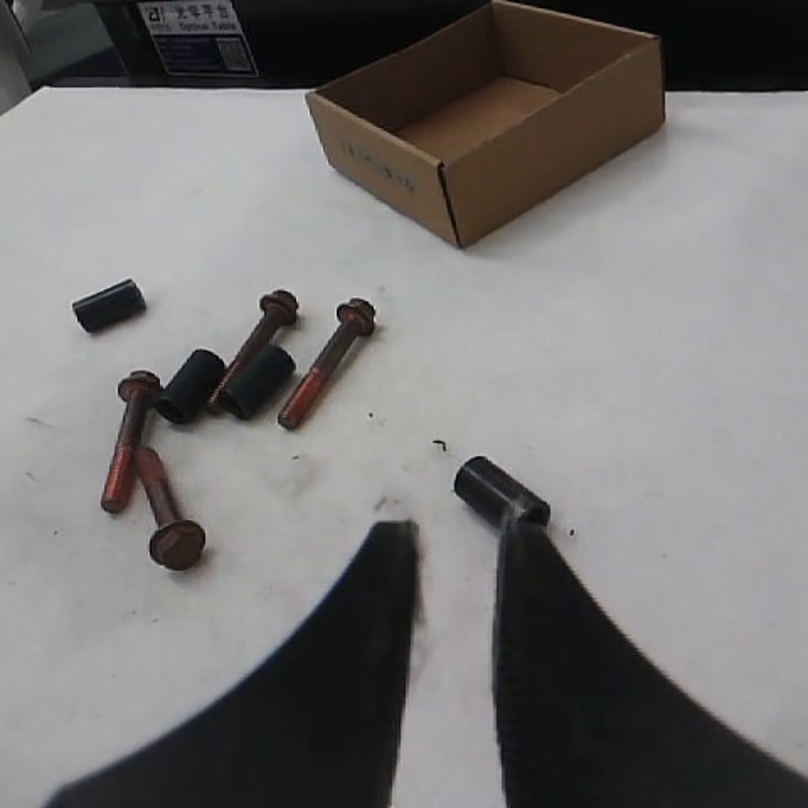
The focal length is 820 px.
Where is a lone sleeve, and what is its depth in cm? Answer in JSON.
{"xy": [502, 492], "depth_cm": 28.7}
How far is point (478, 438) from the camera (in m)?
0.33
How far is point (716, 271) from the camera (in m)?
0.37
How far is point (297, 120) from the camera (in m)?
0.61
